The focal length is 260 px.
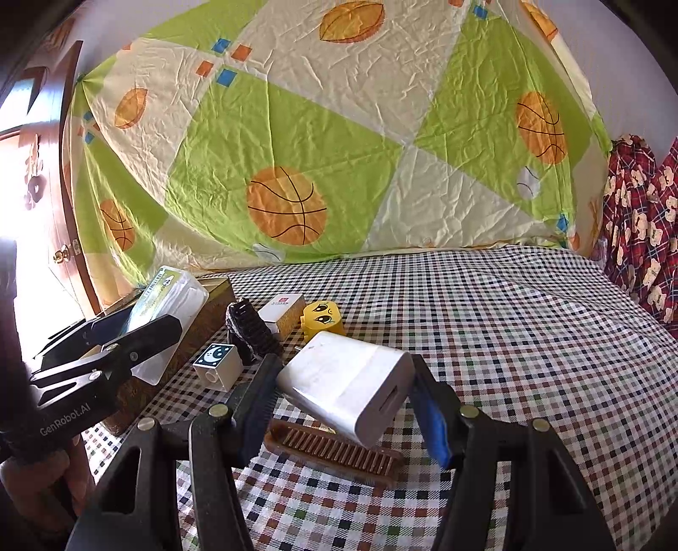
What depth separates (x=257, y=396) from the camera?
0.08 meters

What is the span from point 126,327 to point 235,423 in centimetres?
13.5

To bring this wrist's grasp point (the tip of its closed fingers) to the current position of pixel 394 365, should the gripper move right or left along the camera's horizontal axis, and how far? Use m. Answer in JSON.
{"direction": "right", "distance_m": 0.017}

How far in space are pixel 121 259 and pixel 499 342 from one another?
86.2cm

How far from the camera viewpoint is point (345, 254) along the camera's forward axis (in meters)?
0.50

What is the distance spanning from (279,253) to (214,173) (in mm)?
218

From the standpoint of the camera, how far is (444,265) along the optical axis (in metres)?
0.41

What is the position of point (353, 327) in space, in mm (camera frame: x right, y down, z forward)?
(13, 40, 295)

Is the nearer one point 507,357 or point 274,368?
point 274,368

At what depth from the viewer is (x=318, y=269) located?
49.3 cm

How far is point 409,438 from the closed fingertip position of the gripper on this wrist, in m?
0.08

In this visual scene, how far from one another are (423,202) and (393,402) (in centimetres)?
41.9

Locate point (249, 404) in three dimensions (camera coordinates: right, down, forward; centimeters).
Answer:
(-3.2, 3.8, 7.9)

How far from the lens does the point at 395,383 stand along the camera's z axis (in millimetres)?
88

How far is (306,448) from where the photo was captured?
0.474ft

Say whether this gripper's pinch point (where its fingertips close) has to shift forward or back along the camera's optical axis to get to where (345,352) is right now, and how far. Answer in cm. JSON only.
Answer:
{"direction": "back", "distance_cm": 2.8}

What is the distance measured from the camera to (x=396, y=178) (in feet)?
1.38

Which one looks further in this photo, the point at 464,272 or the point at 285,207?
the point at 285,207

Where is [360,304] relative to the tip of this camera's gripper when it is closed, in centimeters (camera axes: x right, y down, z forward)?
(2.3, -1.9, 21.3)

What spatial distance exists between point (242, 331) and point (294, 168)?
1.062 feet

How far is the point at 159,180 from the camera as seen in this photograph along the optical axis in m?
0.45

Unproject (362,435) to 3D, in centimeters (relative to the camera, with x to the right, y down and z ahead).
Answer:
(0.7, 4.8, 7.8)

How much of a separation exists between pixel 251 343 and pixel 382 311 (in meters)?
0.16

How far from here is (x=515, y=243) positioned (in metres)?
0.43

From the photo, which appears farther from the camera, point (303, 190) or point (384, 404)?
point (303, 190)

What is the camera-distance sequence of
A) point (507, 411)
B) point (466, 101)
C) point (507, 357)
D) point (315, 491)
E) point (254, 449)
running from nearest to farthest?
1. point (254, 449)
2. point (315, 491)
3. point (507, 411)
4. point (507, 357)
5. point (466, 101)

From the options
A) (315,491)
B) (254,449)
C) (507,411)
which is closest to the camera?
(254,449)
